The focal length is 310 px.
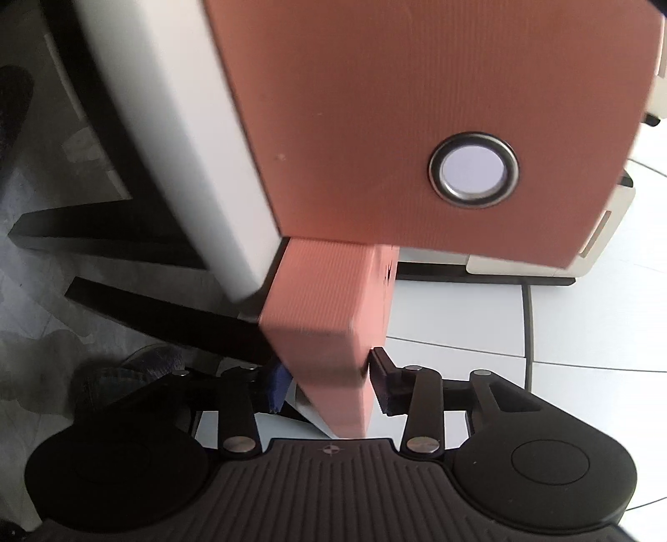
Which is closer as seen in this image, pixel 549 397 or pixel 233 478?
pixel 233 478

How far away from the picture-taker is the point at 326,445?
61mm

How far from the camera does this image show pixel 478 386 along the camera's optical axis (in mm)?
88

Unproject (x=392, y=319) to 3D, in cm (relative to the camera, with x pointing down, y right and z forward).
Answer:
(8.5, 13.0, 66.6)

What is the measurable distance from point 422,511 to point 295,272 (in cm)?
7.8

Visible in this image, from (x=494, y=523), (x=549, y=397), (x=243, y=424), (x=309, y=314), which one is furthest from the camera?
(x=549, y=397)

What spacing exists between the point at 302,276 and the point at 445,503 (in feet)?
0.252

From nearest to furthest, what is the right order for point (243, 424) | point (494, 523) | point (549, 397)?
point (494, 523) < point (243, 424) < point (549, 397)

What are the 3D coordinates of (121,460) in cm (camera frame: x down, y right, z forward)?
(3.8, -4.4, 4.6)

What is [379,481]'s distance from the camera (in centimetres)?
5.0

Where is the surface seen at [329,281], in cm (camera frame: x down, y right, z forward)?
(0.1, -0.1, 9.9)

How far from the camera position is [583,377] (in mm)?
523

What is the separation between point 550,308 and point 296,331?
765 millimetres

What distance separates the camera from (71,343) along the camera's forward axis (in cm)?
44.4

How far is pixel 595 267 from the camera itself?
669 millimetres

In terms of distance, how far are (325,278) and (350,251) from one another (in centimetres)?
1.3

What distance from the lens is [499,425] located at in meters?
0.062

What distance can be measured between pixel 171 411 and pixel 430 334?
621mm

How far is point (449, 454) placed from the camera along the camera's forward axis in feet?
0.193

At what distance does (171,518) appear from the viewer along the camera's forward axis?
0.036m

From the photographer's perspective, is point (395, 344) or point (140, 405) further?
point (395, 344)

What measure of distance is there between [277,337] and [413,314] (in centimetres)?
60.3
